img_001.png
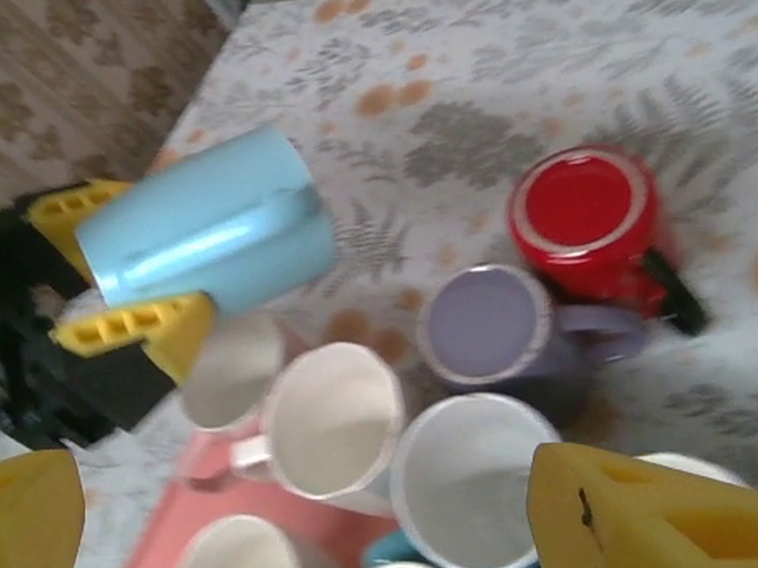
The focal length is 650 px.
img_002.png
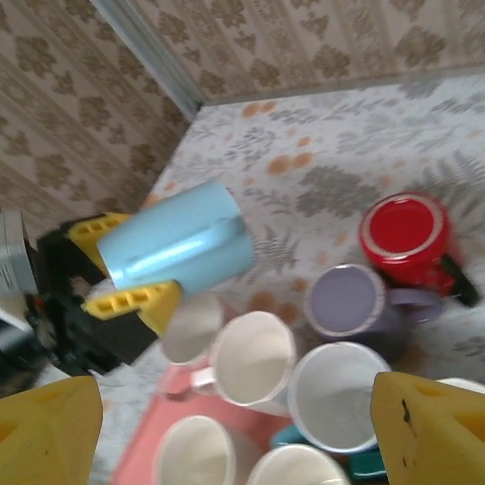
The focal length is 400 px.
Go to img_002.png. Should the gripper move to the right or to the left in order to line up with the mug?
Right
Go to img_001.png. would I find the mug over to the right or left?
Right
